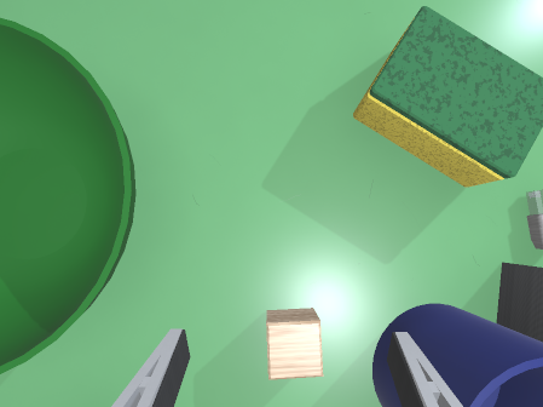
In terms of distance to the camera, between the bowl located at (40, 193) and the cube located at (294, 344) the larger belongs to the bowl.
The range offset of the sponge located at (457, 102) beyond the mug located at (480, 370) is 4.5cm.
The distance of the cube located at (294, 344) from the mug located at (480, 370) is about 8.1cm.
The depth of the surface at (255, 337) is 18.5cm.
